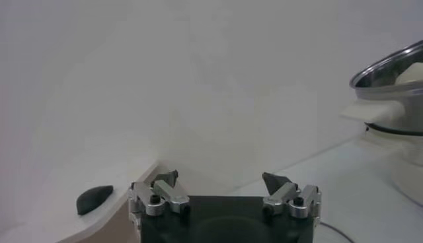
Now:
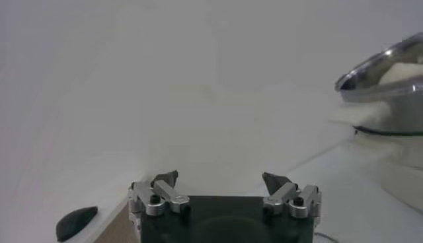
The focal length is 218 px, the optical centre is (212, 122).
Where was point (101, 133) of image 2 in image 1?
[117, 116]
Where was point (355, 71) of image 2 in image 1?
[372, 68]
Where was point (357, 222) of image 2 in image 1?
[361, 215]
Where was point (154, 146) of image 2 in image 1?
[166, 132]
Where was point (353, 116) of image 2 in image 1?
[367, 113]
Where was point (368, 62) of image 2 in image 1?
[386, 59]
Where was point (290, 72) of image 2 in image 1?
[305, 66]
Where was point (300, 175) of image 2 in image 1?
[306, 170]
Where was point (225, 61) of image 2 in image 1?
[240, 52]
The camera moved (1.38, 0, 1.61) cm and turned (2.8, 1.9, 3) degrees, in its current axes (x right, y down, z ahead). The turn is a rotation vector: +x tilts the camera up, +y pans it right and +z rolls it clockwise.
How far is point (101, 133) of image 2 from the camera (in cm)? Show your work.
Match in image 1: (117, 116)
Lens distortion: small
Without the rotation = (117, 116) rotated by (-2.8, -1.9, -3) degrees = (108, 132)
Shift in x = 108 − 101 = 7 px, too small to triangulate
Estimated depth ≈ 64.7 cm
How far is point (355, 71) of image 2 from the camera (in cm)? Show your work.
Match in image 1: (372, 68)
Lens distortion: small
Without the rotation = (372, 68) rotated by (-2.8, -1.9, -3) degrees = (357, 72)
Shift in x = 357 − 355 = 2 px, too small to triangulate
Estimated depth ≈ 42.0 cm
